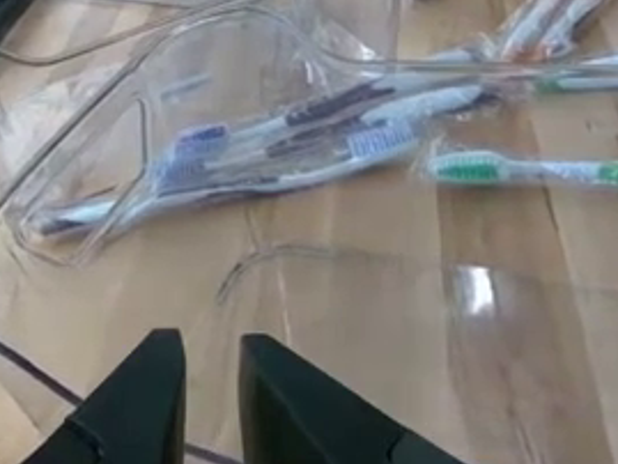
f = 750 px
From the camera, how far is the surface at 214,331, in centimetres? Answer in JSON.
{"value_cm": 29.9}
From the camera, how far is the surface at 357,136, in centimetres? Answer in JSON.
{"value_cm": 37.9}
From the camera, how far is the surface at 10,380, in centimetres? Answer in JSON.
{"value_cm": 28.7}
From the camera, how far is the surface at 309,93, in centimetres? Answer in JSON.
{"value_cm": 41.7}
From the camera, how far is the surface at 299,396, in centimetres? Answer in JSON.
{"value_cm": 8.5}
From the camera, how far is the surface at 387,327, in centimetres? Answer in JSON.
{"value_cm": 29.2}
